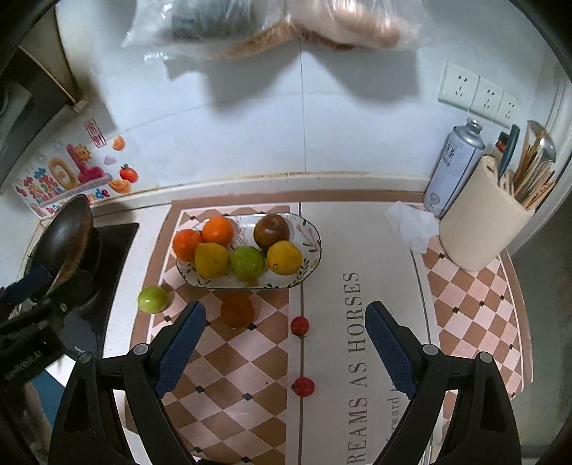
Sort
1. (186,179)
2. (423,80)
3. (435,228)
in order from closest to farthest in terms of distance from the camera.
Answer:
1. (423,80)
2. (435,228)
3. (186,179)

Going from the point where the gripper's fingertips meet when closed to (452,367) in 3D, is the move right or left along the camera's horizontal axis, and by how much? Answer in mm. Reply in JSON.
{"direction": "right", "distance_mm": 61}

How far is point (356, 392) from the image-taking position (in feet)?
0.863

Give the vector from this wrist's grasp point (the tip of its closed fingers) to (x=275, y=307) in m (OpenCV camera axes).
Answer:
(-0.017, 0.068, 0.221)

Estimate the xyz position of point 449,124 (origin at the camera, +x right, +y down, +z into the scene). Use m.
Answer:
(0.338, -0.245, 0.308)

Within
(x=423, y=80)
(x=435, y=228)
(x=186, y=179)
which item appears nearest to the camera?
(x=423, y=80)

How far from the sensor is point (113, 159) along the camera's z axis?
383 mm

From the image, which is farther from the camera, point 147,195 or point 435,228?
point 147,195

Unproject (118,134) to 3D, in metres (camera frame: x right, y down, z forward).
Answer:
(-0.358, -0.235, 0.331)

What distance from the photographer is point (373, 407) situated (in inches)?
9.65

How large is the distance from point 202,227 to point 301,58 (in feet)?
1.189

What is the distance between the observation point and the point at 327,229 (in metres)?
0.426

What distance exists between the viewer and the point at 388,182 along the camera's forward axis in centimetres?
45.4

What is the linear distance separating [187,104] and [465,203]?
534 mm

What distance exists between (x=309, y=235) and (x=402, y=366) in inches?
13.30

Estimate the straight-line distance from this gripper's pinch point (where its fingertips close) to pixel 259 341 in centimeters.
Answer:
22.9

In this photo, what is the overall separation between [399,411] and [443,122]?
53.2 cm

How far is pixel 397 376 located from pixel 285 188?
0.452m

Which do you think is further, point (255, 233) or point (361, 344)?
point (255, 233)

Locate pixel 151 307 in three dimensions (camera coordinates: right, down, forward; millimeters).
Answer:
(-234, 112, 324)

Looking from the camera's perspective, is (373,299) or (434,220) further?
(434,220)

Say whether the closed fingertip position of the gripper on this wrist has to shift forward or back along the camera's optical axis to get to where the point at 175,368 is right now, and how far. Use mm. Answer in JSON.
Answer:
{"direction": "back", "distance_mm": 58}

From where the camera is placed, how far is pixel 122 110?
287 mm

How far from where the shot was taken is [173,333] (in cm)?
7.8

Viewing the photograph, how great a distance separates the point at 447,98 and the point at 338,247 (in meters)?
0.377

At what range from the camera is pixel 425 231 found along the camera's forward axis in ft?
1.296

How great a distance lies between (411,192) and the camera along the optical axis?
468 millimetres
